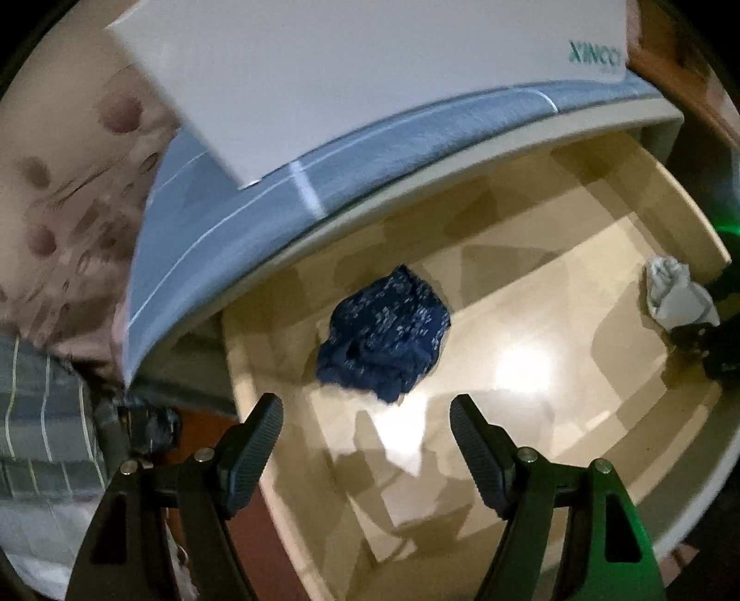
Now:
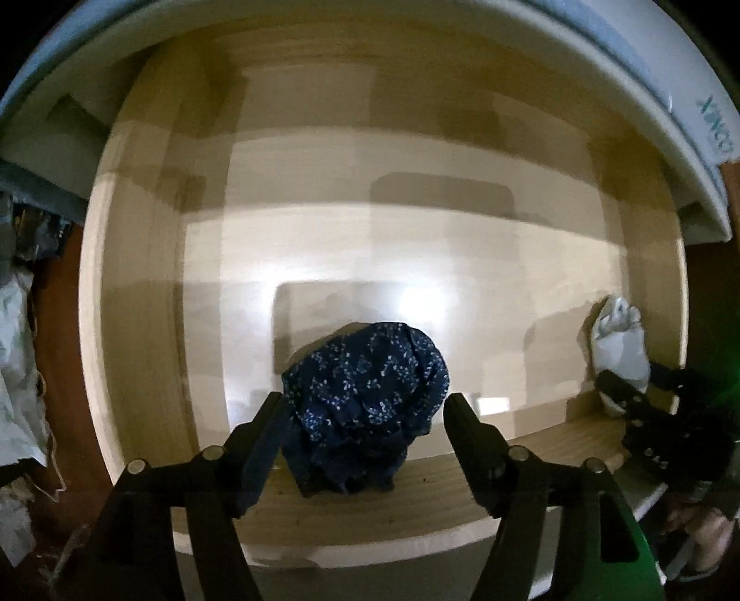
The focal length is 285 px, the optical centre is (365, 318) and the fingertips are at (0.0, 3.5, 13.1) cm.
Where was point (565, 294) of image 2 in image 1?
[606, 294]
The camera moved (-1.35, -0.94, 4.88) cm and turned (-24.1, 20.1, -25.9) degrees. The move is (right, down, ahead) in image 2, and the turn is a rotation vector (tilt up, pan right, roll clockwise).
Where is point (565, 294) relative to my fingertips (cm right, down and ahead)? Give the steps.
Match in image 1: (606, 294)
Lens distortion: too large to triangulate
Depth ≈ 18.0 cm
Right of the camera ≈ 15.5 cm
Down from the camera ≈ -1.9 cm
From the fingertips = (right, down, depth) - fingertips = (15.5, -1.9, 18.0) - (0.0, 3.5, 13.1) = (15.5, -5.4, 4.9) cm
Between the fingers? no
